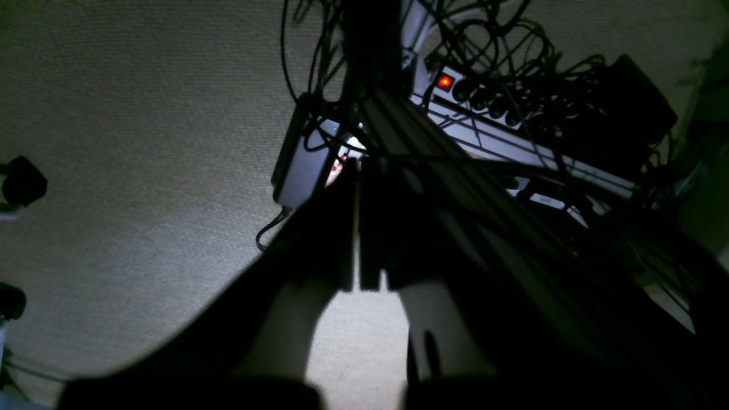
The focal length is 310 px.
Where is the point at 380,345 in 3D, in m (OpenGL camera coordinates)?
(0.030, -0.397, -0.897)

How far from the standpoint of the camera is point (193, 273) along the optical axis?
735 millimetres

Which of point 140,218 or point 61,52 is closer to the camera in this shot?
point 61,52

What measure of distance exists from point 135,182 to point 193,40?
30.0cm

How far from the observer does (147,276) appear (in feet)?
2.361

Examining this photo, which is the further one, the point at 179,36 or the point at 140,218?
the point at 140,218

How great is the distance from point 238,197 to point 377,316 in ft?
1.539

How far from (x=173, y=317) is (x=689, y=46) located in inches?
50.55

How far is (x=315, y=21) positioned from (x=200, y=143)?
305 mm

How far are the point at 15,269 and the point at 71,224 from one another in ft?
0.638

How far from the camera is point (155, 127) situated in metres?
0.559

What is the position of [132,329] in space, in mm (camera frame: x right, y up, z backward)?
(-622, -316, -801)

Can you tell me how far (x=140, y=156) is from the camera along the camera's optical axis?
58.1cm

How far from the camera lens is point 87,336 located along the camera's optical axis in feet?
2.605

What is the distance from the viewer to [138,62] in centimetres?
50.6

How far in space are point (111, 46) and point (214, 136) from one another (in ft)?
0.651

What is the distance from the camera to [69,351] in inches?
31.95

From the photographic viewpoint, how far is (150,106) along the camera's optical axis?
54.0 centimetres

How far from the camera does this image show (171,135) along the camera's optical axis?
57.0 centimetres

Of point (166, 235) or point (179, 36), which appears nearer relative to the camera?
point (179, 36)

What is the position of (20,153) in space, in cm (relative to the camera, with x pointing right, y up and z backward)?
(-63.1, 9.9, -54.5)
